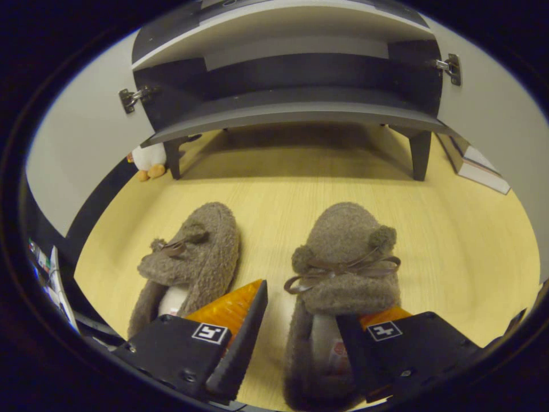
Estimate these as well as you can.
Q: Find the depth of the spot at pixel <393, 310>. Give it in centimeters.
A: 7.3 cm
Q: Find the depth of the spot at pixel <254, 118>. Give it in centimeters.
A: 20.1 cm
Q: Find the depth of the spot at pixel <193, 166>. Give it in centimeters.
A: 38.0 cm
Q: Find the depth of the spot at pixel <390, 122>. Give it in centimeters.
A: 16.3 cm
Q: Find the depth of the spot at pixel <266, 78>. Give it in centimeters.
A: 34.1 cm
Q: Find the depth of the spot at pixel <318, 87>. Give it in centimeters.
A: 32.5 cm
